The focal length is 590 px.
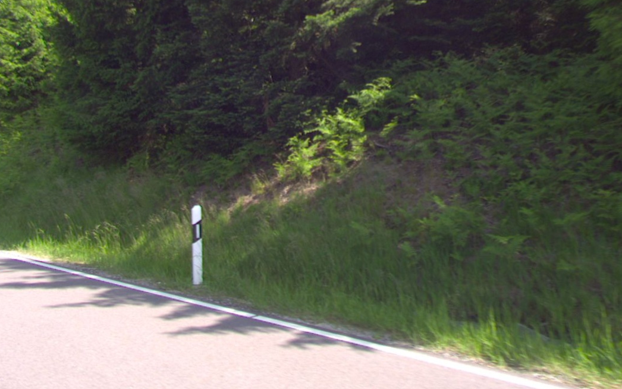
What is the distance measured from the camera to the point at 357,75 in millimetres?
12435

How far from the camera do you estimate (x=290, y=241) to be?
30.9ft

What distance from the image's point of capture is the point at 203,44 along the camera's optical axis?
12.6m

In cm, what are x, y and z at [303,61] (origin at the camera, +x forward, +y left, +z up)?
(1227, 15, 271)

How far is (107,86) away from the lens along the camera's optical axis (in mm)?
15539

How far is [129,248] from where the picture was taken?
12.0m

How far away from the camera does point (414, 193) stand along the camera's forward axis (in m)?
9.35

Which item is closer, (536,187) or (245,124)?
(536,187)

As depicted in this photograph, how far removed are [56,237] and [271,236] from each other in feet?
23.0

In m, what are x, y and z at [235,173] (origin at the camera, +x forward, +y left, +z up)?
(12.24, 1.55, 0.44)

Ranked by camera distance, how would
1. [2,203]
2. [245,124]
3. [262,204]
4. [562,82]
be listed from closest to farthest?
[562,82] → [262,204] → [245,124] → [2,203]

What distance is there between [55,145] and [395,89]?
481 inches

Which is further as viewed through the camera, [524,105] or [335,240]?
[524,105]

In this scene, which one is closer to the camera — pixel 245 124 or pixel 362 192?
pixel 362 192

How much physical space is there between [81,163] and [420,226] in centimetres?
1286

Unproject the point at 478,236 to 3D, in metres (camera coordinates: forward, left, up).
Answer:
(7.85, -2.18, -0.52)

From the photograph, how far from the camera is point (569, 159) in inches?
316

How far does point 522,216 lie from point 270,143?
231 inches

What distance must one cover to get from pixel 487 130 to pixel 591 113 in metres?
1.60

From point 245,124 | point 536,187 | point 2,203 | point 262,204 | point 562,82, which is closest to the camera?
point 536,187

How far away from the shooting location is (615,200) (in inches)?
282

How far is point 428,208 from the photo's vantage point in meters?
8.79

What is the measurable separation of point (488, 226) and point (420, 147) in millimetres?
2346
